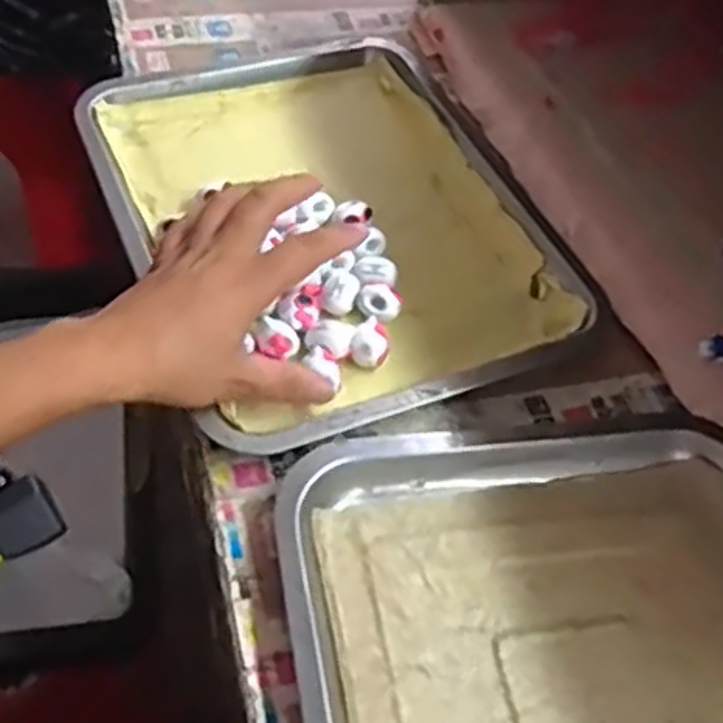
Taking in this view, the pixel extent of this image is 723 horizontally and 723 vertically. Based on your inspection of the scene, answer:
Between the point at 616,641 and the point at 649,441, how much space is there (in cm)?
10.4

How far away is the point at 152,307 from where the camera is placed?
42.6 cm

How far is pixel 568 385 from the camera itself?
1.732 feet

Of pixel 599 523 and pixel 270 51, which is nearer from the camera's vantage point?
pixel 599 523

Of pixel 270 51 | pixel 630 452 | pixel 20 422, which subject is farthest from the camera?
pixel 270 51

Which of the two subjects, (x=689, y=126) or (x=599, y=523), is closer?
(x=599, y=523)

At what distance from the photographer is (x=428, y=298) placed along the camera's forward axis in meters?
0.556

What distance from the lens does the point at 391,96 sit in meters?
0.648

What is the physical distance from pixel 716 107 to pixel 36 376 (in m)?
0.574

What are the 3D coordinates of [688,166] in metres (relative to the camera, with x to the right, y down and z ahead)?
(0.238, -0.143, 0.655)

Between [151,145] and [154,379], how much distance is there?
0.240m

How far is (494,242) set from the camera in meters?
0.584

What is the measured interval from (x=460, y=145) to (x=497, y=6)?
0.202 meters

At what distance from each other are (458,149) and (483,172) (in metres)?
0.025

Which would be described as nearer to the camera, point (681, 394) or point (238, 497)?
point (238, 497)

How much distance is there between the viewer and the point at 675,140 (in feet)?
2.213

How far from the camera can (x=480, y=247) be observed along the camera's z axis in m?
0.581

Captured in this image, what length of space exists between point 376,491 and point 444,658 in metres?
0.081

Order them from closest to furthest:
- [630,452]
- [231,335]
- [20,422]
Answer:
[20,422], [231,335], [630,452]

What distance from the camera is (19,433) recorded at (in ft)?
1.297

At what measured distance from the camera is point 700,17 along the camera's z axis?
2.479 feet

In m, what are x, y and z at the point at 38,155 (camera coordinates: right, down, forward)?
(-0.432, -0.274, 1.148)

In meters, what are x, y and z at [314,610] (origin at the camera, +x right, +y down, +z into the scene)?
(-0.022, 0.110, 0.419)
